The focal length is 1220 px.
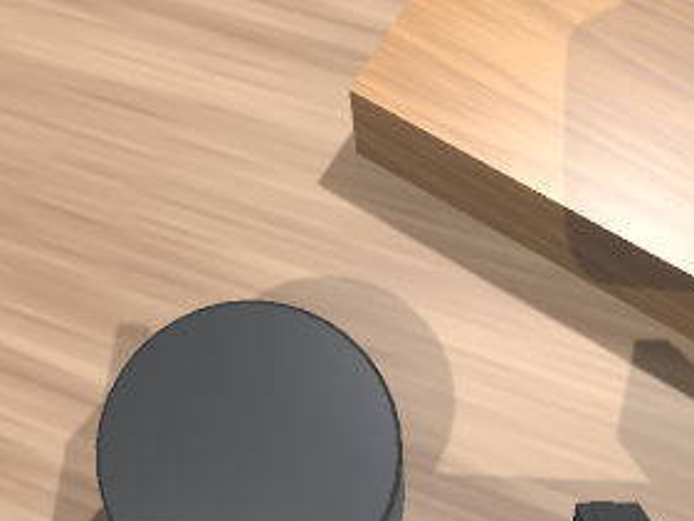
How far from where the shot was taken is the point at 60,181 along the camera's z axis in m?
0.285

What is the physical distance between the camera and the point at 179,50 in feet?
0.960

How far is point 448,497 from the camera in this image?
26.0 cm

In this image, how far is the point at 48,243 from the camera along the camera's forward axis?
28.0 cm

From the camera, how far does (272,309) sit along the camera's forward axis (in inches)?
8.04

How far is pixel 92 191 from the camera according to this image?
11.16 inches

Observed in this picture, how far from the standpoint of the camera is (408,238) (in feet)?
0.906
